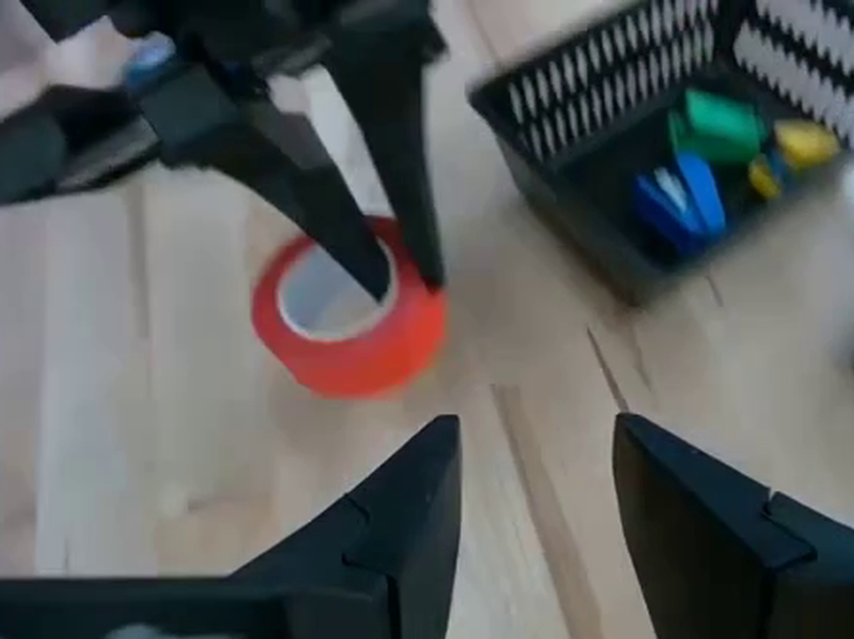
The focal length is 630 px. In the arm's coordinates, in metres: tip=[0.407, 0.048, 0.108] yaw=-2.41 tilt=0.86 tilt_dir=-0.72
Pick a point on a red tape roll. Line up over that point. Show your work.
Red tape roll: at (355, 365)
Where the gripper would land: (570, 561)
Error right in the image: about -0.060 m
Error up in the image: about 0.048 m
Image right, in the arm's axes = (cos(yaw), sin(yaw)) = (cos(-2.41), sin(-2.41)) = (-0.744, -0.668)
Image up, in the arm's axes = (-sin(yaw), cos(yaw)) = (0.668, -0.744)
Move = error right * image right + error up * image up = -0.060 * (-0.744, -0.668) + 0.048 * (0.668, -0.744) = (0.077, 0.004) m
Goal = tip + move = (0.407, 0.048) + (0.077, 0.004) = (0.484, 0.052) m
Length of the move = sqrt(0.077^2 + 0.004^2) = 0.077 m
Lined up already (within 0.02 m)? 0.077 >= 0.02, so no
